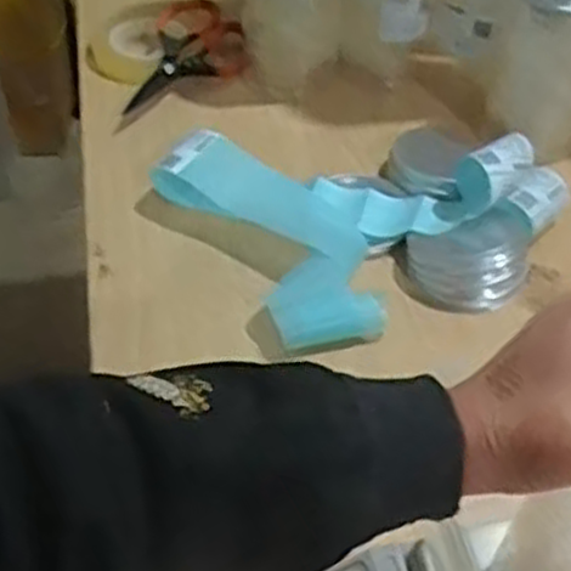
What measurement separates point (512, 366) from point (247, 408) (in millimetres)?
106

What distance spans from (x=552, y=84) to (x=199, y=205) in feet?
1.160

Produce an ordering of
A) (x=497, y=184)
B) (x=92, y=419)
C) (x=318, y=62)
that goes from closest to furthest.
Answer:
(x=92, y=419) < (x=497, y=184) < (x=318, y=62)

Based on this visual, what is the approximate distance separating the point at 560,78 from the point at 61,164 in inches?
59.48

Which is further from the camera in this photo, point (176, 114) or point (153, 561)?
point (176, 114)

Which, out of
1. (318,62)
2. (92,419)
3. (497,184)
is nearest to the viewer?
(92,419)

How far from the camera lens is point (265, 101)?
3.225ft

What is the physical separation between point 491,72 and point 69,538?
70.6 centimetres

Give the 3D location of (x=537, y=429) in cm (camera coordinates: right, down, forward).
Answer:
(9.3, 5.3, 34.5)

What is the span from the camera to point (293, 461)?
349 millimetres

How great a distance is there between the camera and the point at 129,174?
2.897 feet

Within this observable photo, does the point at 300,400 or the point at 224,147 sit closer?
the point at 300,400

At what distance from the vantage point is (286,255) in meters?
0.833

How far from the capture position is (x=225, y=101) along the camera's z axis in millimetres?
980

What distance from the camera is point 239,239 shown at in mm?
839

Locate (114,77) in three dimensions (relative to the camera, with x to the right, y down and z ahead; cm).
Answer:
(-18.2, -22.3, 101.0)

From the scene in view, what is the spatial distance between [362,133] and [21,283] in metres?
1.154

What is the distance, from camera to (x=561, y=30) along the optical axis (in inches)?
33.50

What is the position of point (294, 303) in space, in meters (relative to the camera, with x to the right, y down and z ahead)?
(0.007, 0.014, 0.739)

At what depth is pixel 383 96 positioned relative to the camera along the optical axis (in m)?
0.998

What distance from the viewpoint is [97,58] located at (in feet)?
3.306

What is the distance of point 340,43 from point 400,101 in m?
0.104

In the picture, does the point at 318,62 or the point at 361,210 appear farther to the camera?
the point at 318,62
